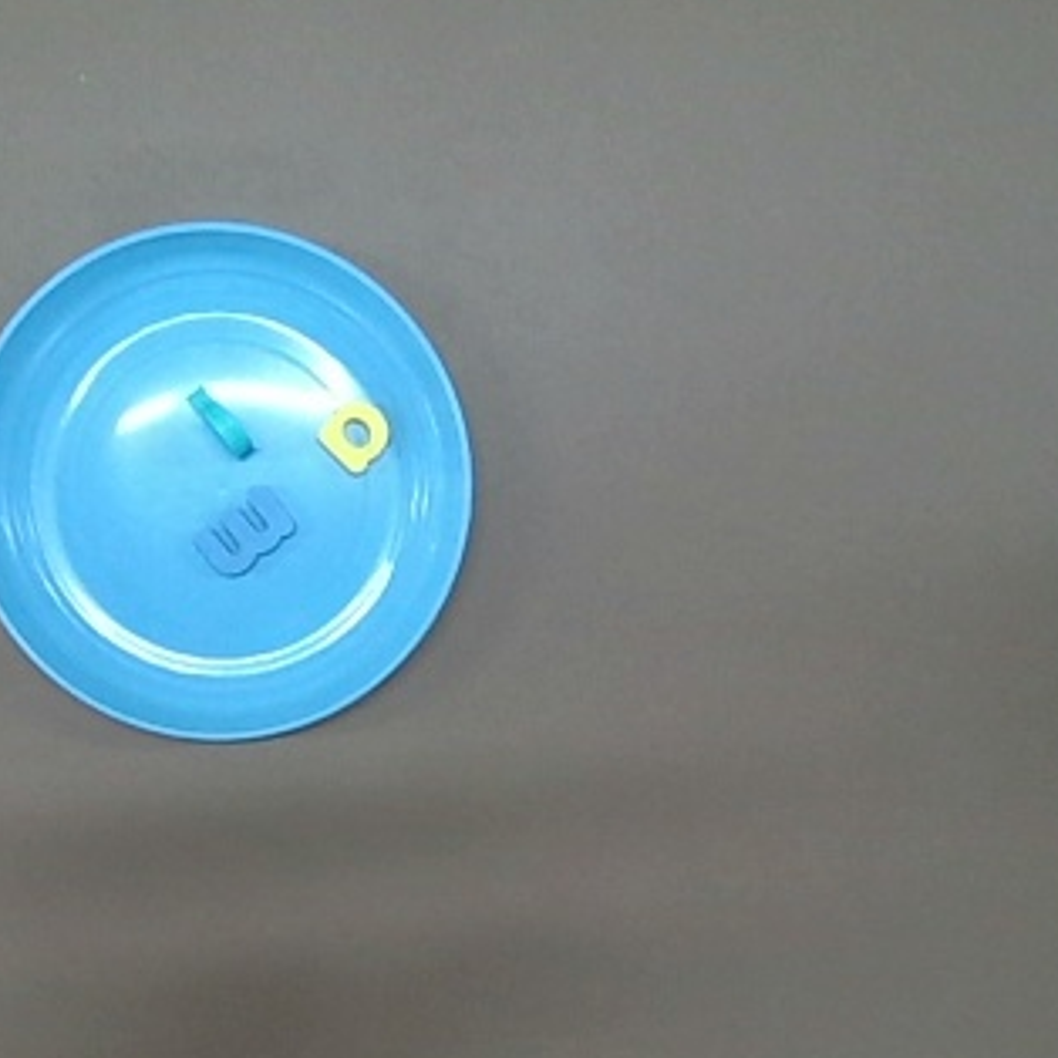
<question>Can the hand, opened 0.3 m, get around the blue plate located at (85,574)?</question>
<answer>yep</answer>
